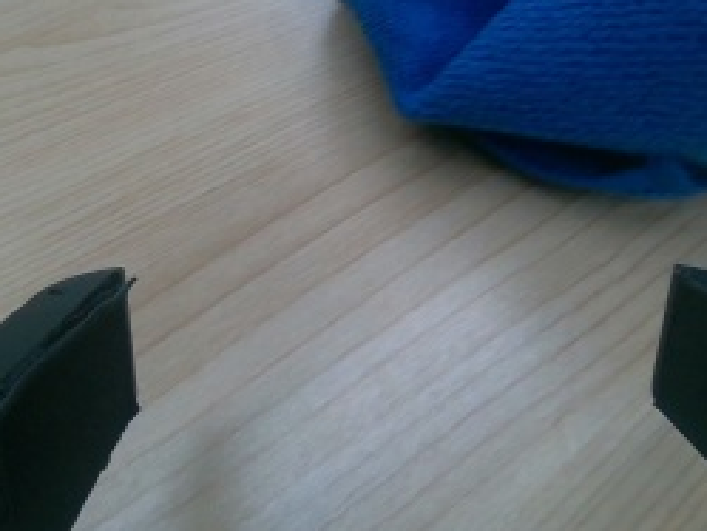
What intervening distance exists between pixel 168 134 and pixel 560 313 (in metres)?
0.110

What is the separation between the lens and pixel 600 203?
0.504 feet

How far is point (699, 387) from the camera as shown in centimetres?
8.8

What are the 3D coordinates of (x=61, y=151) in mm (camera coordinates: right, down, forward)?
(-79, -31, 162)

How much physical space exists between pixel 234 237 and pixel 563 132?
80mm

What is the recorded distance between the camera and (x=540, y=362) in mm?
132

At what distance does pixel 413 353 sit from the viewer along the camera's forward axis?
0.437 feet

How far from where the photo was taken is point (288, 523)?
116 millimetres

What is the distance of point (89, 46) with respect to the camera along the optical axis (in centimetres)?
18.4

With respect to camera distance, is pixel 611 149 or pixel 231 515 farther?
pixel 611 149

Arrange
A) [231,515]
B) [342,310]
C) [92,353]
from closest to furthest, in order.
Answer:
[92,353] < [231,515] < [342,310]

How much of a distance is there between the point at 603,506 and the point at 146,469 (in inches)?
3.47

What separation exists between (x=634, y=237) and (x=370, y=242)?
0.205 feet

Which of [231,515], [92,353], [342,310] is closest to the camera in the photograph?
[92,353]

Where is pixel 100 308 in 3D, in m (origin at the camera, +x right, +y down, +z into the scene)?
(-0.034, 0.006, 0.081)

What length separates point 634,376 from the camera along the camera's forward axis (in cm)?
13.1

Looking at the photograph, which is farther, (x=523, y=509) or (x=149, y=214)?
(x=149, y=214)

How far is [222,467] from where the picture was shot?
0.121 m

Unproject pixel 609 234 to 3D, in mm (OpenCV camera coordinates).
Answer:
(60, -7, 149)

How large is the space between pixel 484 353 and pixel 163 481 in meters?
0.071

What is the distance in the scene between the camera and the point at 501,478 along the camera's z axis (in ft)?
0.394
